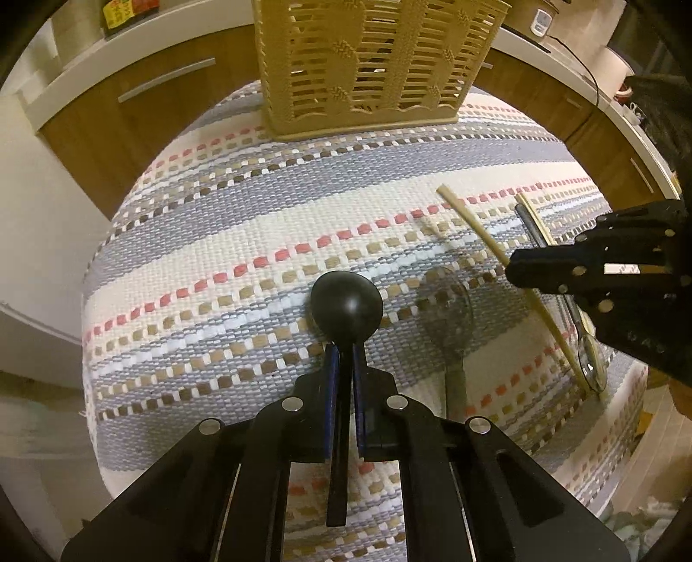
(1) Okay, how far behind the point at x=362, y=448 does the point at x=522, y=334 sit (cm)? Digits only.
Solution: 8.4
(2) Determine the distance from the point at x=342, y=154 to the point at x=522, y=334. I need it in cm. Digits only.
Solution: 18.2
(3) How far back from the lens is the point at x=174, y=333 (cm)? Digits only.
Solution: 13.0
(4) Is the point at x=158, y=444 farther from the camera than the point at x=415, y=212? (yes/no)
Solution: no
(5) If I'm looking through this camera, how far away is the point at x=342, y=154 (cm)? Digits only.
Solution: 18.1
